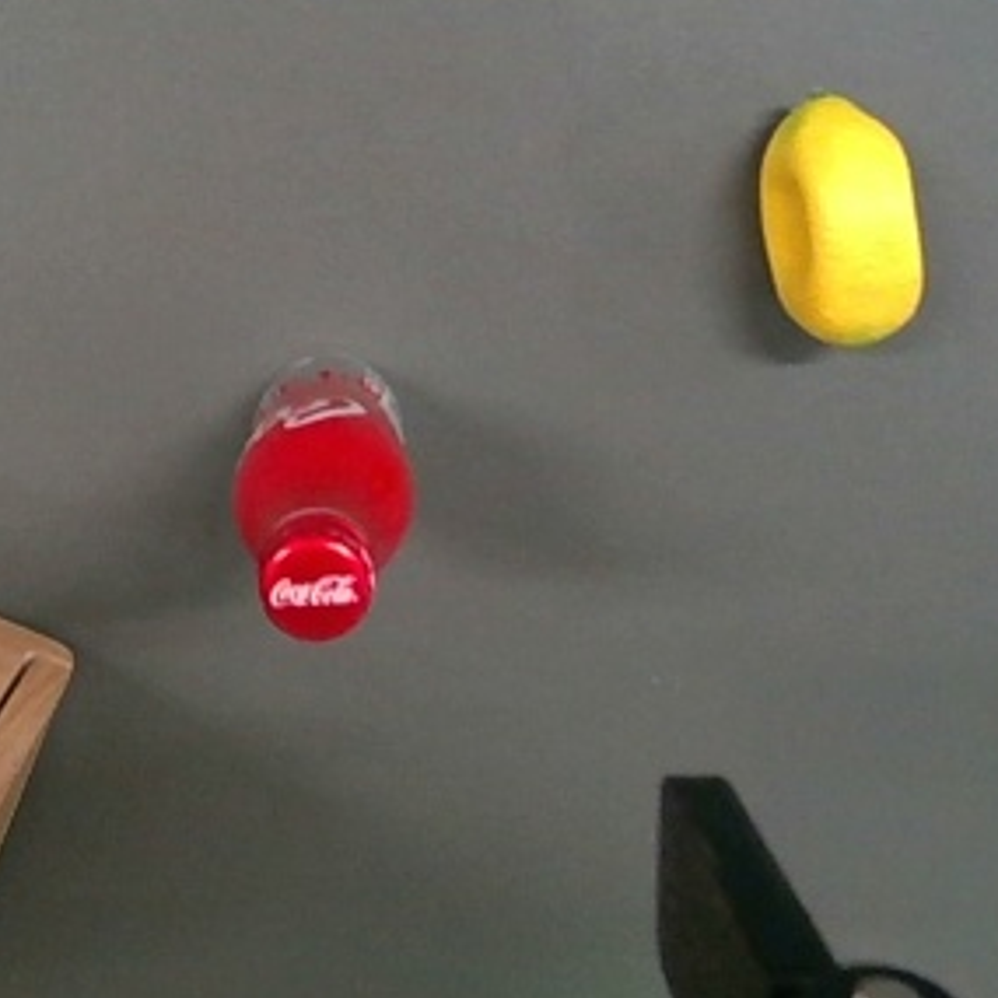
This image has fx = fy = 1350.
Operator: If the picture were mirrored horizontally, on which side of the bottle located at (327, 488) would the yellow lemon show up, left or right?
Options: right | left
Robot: left
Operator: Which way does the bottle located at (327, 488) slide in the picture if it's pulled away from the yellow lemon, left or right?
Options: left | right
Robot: left
